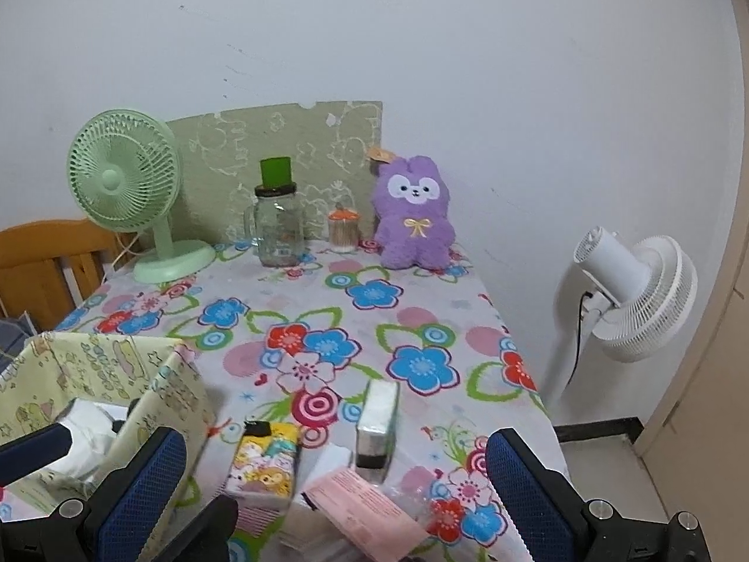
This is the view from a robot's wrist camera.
Operator: Let's figure out how wide the purple plush bunny @ (413, 212) is. Measure in m.
Robot: 0.128
Operator: What's the depth of the pink tissue pack @ (364, 513) in this frame? Measure in m.
Robot: 0.222
